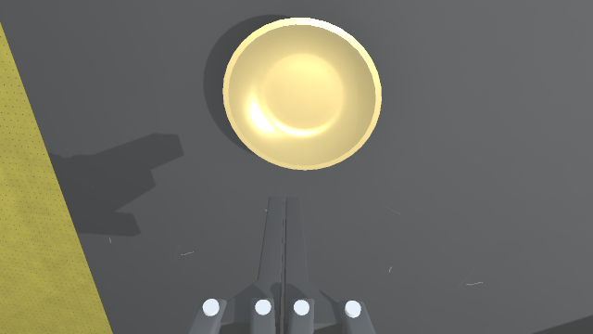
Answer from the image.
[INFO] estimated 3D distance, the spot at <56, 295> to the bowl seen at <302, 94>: 194.2 cm
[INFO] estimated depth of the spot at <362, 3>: 18.7 cm
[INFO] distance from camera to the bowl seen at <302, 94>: 21.1 cm
